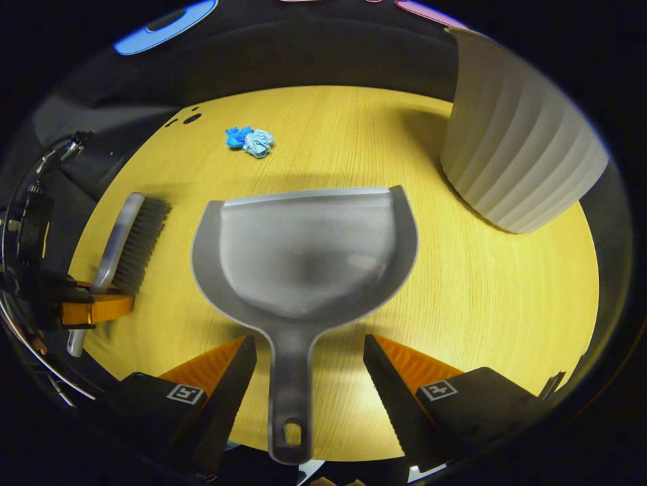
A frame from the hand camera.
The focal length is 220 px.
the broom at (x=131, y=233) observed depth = 18 cm
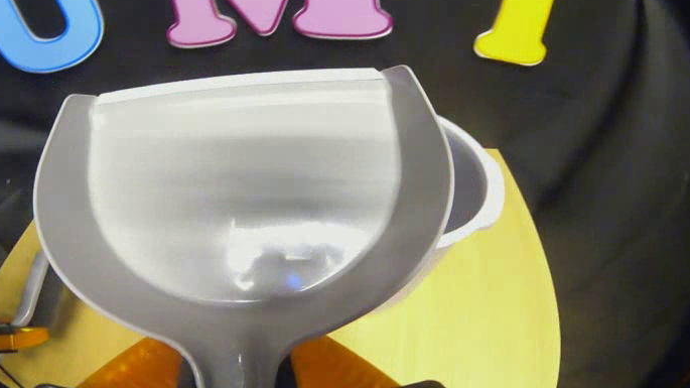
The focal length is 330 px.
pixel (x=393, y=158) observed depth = 16 cm
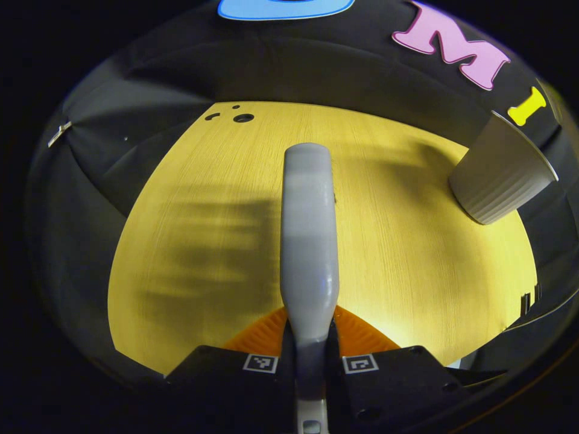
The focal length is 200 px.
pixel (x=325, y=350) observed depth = 8 cm
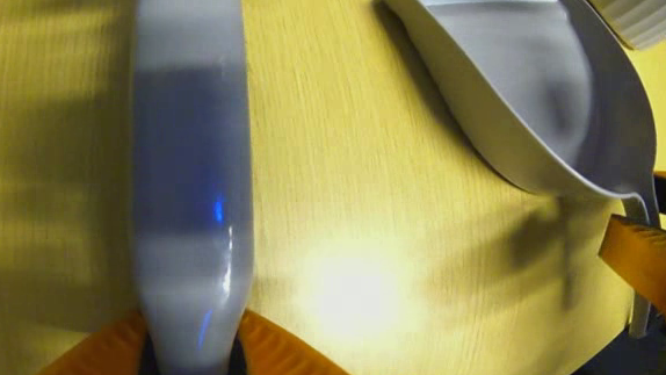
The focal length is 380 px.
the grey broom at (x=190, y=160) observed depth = 10 cm
